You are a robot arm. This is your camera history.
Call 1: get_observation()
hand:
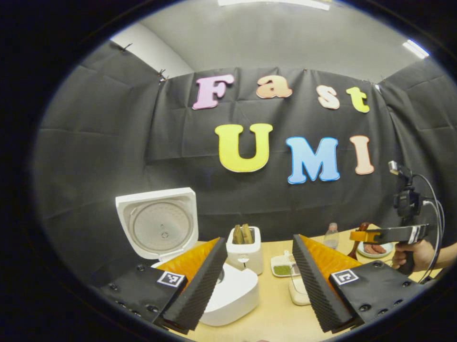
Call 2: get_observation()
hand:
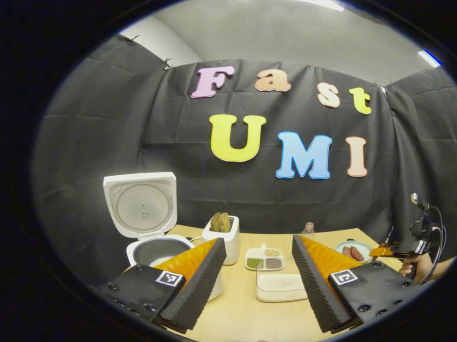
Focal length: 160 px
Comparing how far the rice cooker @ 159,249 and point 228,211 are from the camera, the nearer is the rice cooker @ 159,249.
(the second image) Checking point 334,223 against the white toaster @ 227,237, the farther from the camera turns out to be point 334,223.
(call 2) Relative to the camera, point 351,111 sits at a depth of 749 millimeters.
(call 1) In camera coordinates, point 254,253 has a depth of 483 millimeters.
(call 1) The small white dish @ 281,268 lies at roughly 509 millimeters from the camera.
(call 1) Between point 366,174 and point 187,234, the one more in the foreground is point 187,234.
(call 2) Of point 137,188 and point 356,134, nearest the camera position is point 137,188.
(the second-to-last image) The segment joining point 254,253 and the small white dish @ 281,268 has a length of 190 millimeters.
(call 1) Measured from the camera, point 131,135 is 845 millimeters away.
